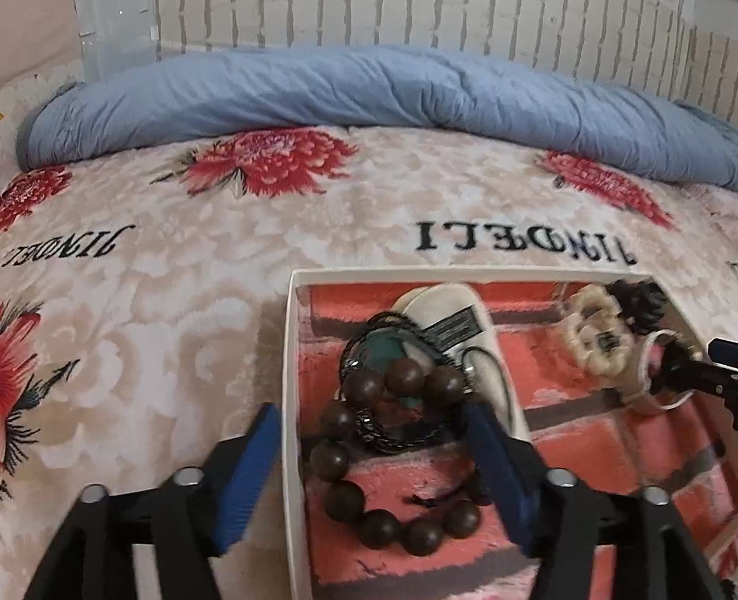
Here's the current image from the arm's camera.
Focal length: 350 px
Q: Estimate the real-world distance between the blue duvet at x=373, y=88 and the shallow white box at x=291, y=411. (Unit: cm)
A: They're about 56.5 centimeters apart.
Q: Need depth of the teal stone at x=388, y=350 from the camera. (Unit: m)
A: Depth: 0.173 meters.
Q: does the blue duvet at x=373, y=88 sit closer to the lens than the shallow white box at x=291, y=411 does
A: no
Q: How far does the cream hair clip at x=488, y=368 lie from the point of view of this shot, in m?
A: That's 0.181 meters.
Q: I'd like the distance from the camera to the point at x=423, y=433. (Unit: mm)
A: About 172 millimeters.
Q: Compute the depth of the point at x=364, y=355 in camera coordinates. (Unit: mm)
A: Approximately 173 millimeters.
